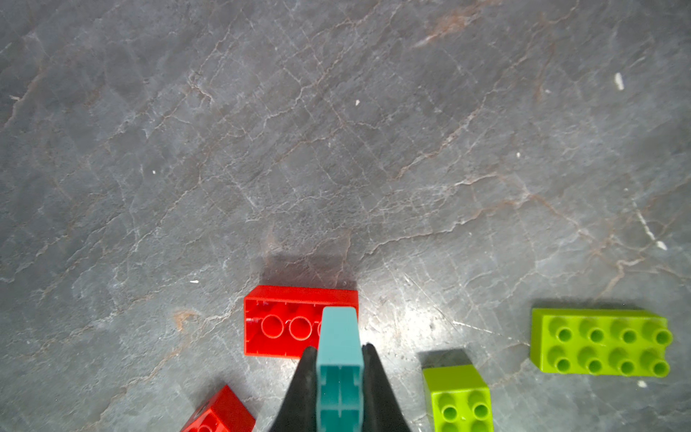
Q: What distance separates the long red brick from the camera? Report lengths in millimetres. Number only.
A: 138
